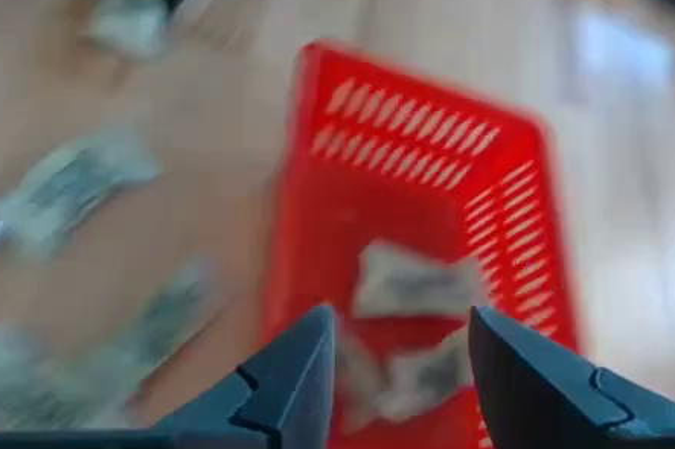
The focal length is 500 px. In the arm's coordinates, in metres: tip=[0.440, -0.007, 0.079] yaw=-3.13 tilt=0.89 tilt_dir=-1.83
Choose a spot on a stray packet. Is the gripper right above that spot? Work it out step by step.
Stray packet: pixel (102, 162)
Where the gripper would land: (317, 406)
Offset right in the image ≈ -0.091 m
Offset up in the image ≈ 0.083 m
Image right, in the arm's axes = (cos(yaw), sin(yaw)) = (cos(-3.13), sin(-3.13)) = (-1.000, -0.012)
Image up, in the arm's axes = (-sin(yaw), cos(yaw)) = (0.012, -1.000)
Move = offset right × image right + offset up × image up = -0.091 × (-1.000, -0.012) + 0.083 × (0.012, -1.000) = (0.092, -0.082) m
Goal = tip + move = (0.440, -0.007) + (0.092, -0.082) = (0.532, -0.089) m
Distance to move = √(0.092² + (-0.082)²) = 0.123 m
Lined up (within 0.02 m)? 0.123 ≥ 0.02, so no
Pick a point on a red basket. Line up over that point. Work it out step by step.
Red basket: pixel (418, 166)
Where the gripper would land: (317, 406)
Offset right in the image ≈ 0.039 m
Offset up in the image ≈ 0.110 m
Image right, in the arm's axes = (cos(yaw), sin(yaw)) = (cos(-3.13), sin(-3.13)) = (-1.000, -0.012)
Image up, in the arm's axes = (-sin(yaw), cos(yaw)) = (0.012, -1.000)
Move = offset right × image right + offset up × image up = 0.039 × (-1.000, -0.012) + 0.110 × (0.012, -1.000) = (-0.038, -0.110) m
Goal = tip + move = (0.440, -0.007) + (-0.038, -0.110) = (0.402, -0.117) m
Distance to move = √((-0.038)² + (-0.110)²) = 0.116 m
Already lined up (within 0.02 m)? 0.116 ≥ 0.02, so no
